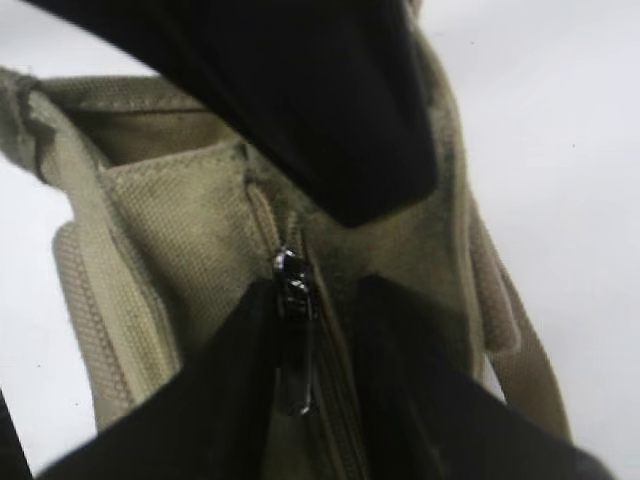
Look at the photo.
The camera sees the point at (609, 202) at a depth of 0.298 meters.
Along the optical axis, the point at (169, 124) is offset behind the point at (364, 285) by 0.026 meters.
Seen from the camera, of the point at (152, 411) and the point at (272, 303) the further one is the point at (272, 303).
